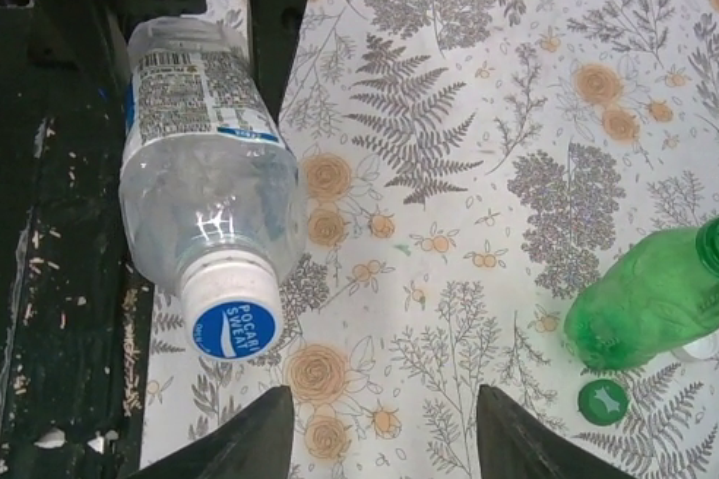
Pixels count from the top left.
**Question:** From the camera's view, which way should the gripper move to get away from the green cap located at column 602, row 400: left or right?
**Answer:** left

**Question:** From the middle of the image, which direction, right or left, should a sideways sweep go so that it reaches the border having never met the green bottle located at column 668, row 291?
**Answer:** left

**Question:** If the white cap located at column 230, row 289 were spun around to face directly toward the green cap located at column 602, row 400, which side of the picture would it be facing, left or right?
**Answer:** right

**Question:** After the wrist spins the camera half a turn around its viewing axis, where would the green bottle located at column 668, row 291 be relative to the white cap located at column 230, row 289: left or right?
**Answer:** left

